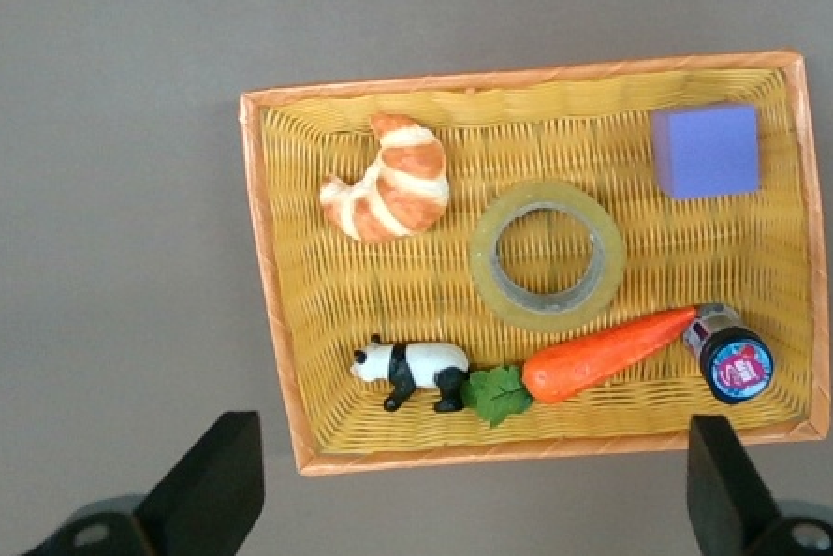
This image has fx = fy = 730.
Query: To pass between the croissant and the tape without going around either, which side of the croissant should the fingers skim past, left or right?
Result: right
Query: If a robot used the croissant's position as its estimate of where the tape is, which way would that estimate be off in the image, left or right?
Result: left
